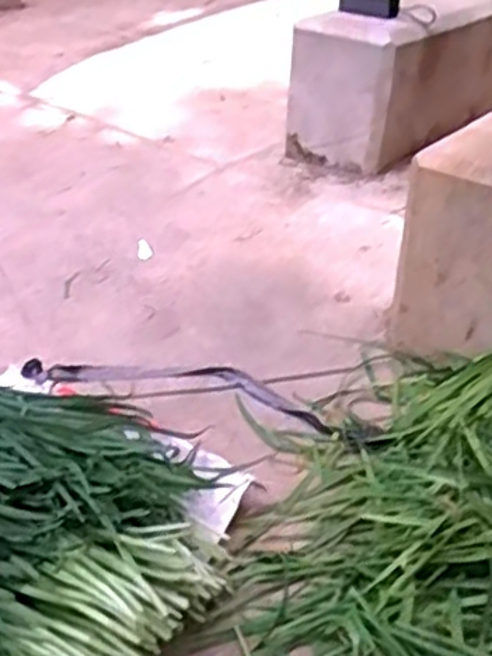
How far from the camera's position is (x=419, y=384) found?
1.090 meters

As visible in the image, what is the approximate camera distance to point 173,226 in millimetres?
1487

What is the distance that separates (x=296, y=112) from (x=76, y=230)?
534 mm

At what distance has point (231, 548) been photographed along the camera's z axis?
0.884 meters

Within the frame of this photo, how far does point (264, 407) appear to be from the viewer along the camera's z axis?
3.561 feet

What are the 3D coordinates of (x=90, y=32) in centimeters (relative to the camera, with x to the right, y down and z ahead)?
(-48.8, -92.6, 249.2)

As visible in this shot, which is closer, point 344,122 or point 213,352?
point 213,352

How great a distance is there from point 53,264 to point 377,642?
86.9 cm

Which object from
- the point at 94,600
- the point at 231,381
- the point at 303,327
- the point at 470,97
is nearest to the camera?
the point at 94,600

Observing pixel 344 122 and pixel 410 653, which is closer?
pixel 410 653

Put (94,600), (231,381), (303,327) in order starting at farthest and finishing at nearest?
1. (303,327)
2. (231,381)
3. (94,600)

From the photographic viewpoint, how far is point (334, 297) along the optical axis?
1.308 metres

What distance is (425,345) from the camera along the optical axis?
1.144 metres

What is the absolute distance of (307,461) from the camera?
100.2 cm

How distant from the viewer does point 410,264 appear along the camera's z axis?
3.643 feet

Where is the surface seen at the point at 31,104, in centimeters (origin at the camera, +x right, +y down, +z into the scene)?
(-53.5, -55.8, 198.3)

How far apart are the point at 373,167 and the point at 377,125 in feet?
0.286

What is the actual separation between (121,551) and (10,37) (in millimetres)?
2079

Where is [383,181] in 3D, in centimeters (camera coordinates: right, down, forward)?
(27.2, -29.1, 161.9)

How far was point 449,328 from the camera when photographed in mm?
1110

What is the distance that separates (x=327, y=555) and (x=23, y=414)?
35.4 centimetres

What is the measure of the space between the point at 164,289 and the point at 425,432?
51.5 cm

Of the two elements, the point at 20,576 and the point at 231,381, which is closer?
the point at 20,576
